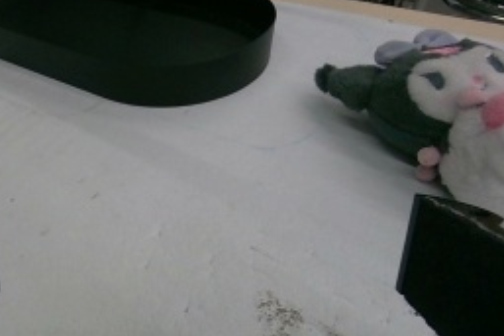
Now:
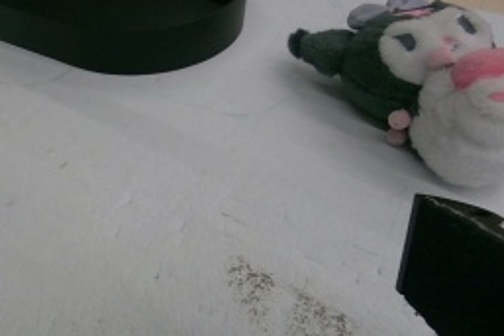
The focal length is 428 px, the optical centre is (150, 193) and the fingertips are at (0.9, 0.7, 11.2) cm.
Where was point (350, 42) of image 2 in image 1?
[377, 78]
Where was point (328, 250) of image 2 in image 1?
[358, 287]
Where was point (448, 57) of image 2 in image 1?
[478, 97]
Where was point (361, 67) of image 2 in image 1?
[389, 104]
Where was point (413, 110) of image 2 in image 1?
[443, 147]
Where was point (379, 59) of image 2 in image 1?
[407, 97]
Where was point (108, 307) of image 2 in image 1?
out of view
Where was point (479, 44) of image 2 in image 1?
out of view
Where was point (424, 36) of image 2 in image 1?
[453, 75]
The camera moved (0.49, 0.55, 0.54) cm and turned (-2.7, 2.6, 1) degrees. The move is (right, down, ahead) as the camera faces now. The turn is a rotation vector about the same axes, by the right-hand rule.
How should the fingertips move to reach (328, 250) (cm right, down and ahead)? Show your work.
In image 1: (358, 287)
Lens distortion: small
Corrected for the turn = (358, 287) rotated by (2.7, -2.6, -1) degrees = (334, 261)
Parallax in y = 261 - 250 = 11 px
Pixels from centre = 261 - 193 = 68 px
Depth = (focal length * move down - pixels from centre * move ahead) / parallax = (428 * 0.55 - 68 * 0.54) / 11 = (235.4 - 36.72) / 11 = 198.68 / 11 = 18.1 cm
Right of the camera = (x - centre x) * depth / focal length = (328 - 150) * 18.1 / 428 = 7.5 cm
Down from the camera = (y - centre y) * depth / focal length = (250 - 193) * 18.1 / 428 = 2.4 cm
From the fingertips = (right, down, depth) - fingertips = (7.5, 2.4, 18.1) - (0.9, 0.7, 11.2) = (6.6, 1.7, 6.9) cm
Would closing now pinch that exact spot? no
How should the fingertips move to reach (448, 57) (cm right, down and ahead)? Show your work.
In image 1: (478, 97)
Lens distortion: small
Corrected for the turn = (478, 97) rotated by (2.7, -2.6, -1) degrees = (450, 74)
Parallax in y = 74 - 57 = 17 px
Pixels from centre = 74 - 193 = -119 px
Depth = (focal length * move down - pixels from centre * move ahead) / parallax = (428 * 0.55 - (-119) * 0.54) / 17 = (235.4 - (-64.26)) / 17 = 299.66 / 17 = 17.6 cm
Right of the camera = (x - centre x) * depth / focal length = (448 - 150) * 17.6 / 428 = 12.3 cm
Down from the camera = (y - centre y) * depth / focal length = (57 - 193) * 17.6 / 428 = -5.6 cm
From the fingertips = (right, down, depth) - fingertips = (12.3, -5.6, 17.6) - (0.9, 0.7, 11.2) = (11.4, -6.3, 6.4) cm
Would closing now pinch that exact spot? no
